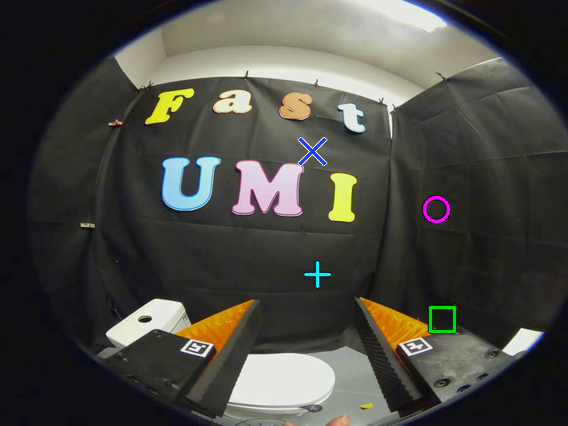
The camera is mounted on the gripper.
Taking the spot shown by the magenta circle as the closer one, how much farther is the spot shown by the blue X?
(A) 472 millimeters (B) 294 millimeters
B

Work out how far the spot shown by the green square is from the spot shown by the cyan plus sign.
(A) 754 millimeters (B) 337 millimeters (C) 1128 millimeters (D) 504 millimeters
A

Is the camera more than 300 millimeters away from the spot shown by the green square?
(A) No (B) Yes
B

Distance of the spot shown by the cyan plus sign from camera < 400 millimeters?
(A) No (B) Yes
A

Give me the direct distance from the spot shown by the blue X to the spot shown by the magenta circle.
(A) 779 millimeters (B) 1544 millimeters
A

